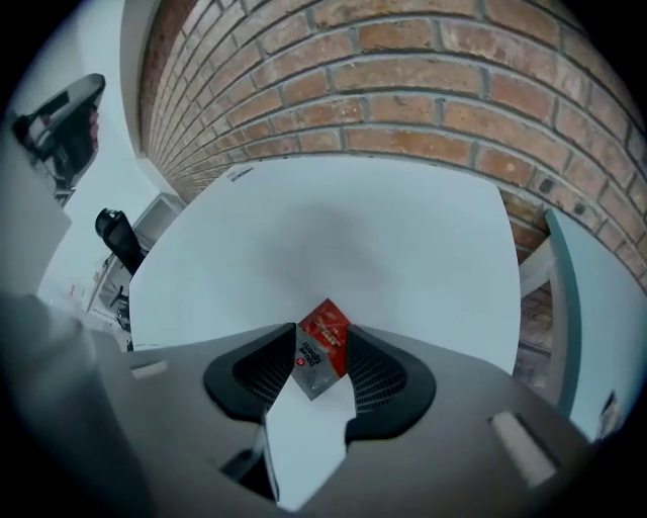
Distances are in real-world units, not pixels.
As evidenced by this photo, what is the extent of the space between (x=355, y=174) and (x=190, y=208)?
0.490 metres

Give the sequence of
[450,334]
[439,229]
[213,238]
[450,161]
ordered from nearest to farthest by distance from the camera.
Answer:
[450,334], [439,229], [450,161], [213,238]

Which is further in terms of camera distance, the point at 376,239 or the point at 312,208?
the point at 312,208

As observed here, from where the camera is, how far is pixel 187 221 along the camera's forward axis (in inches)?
12.85

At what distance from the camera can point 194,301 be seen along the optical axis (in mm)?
169

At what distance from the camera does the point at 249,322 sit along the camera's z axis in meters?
0.135

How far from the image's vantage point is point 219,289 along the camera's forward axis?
16.8 centimetres

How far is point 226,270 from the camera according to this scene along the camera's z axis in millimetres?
183

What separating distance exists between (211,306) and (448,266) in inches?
10.34

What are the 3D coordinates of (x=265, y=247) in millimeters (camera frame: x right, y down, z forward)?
(-74, -12, 187)

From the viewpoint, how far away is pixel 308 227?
0.188 meters

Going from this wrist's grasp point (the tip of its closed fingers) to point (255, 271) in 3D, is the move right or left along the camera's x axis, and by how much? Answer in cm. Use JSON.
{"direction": "left", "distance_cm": 7.3}

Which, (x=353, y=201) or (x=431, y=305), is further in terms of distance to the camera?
(x=353, y=201)

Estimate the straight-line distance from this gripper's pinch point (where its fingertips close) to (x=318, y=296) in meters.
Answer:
0.031

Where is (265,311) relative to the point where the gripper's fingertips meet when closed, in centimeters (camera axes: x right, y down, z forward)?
(-4.9, 0.0, 3.1)

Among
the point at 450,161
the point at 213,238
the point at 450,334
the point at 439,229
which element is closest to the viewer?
the point at 450,334

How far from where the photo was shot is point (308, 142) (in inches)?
11.42

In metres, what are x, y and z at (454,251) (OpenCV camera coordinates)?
(0.130, -0.005, 0.122)

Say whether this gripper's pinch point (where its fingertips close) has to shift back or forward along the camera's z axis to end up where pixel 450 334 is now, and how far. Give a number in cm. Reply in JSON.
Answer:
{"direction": "back", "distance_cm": 1.9}

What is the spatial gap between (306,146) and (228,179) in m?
0.277

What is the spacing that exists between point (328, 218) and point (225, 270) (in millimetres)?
154

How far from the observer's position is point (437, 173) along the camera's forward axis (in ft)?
0.639

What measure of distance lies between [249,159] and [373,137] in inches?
16.75

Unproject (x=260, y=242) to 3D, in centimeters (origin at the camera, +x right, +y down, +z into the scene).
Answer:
(-8.5, -1.9, 19.5)

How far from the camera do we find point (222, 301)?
0.156 meters

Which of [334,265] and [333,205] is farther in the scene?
[333,205]
